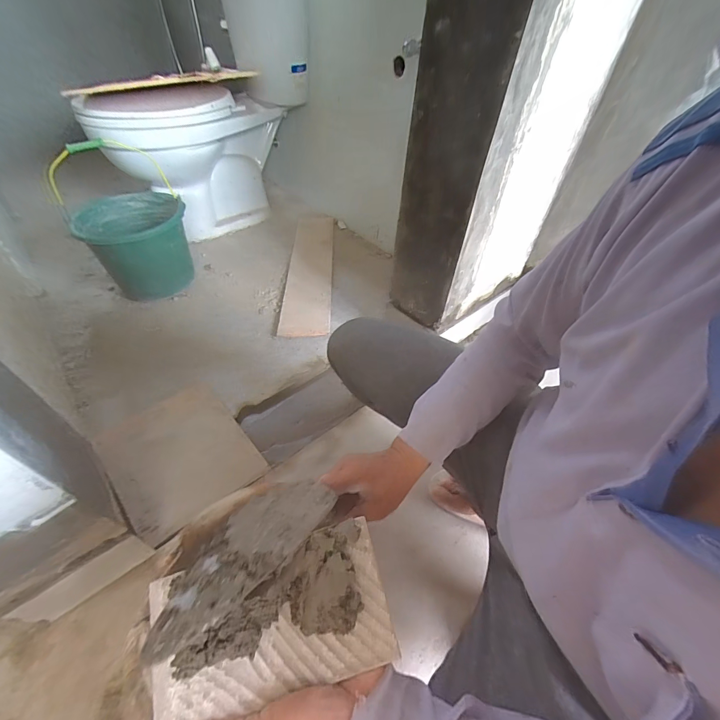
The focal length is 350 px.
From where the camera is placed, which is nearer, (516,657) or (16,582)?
(516,657)

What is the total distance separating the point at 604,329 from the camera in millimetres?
223

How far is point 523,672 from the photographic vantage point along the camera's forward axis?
299 millimetres

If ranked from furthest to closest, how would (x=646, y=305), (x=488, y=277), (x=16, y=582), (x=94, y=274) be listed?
(x=94, y=274)
(x=488, y=277)
(x=16, y=582)
(x=646, y=305)

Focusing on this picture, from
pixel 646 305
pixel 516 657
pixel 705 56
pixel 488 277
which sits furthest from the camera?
pixel 488 277

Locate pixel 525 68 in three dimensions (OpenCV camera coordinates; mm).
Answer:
(239, -419, 499)

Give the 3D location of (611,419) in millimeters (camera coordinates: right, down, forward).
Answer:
(155, 37, 214)

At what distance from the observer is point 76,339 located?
0.888 metres

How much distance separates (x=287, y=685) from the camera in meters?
0.231

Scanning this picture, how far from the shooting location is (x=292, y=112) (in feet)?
3.808

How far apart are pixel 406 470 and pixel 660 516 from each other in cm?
25.5

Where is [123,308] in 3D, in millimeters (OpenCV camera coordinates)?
(-668, -144, 976)

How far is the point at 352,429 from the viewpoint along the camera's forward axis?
769 millimetres

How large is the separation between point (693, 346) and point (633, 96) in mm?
769

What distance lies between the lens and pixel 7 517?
1.176 ft

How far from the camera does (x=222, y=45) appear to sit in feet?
4.017

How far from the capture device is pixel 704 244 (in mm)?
177

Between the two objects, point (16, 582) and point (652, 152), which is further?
point (16, 582)

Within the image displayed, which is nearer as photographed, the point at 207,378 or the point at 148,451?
the point at 148,451

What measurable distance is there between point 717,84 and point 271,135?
118.7cm

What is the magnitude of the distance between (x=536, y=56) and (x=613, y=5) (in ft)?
0.691

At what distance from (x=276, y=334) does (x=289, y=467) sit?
0.405m

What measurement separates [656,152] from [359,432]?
65.2cm
